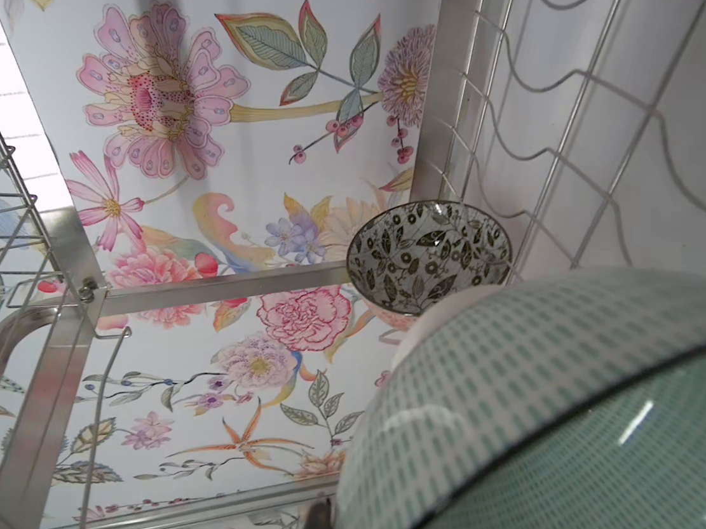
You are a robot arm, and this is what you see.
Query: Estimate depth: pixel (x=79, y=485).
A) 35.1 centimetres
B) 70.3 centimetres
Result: B
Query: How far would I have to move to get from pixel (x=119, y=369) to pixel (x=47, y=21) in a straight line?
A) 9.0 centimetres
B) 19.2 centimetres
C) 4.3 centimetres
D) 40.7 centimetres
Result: D
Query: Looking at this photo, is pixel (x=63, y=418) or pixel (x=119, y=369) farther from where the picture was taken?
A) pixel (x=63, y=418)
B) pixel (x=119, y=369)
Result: B
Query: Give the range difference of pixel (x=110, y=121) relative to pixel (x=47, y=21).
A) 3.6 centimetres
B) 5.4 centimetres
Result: B
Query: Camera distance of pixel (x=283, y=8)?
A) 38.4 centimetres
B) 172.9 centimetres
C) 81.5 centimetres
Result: A
